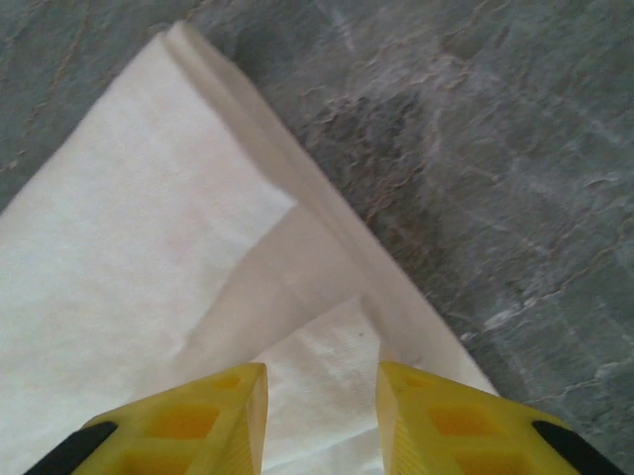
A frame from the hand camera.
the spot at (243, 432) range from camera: 6.9 cm
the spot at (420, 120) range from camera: 10.9 cm
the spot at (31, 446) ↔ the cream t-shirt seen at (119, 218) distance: 10.4 cm
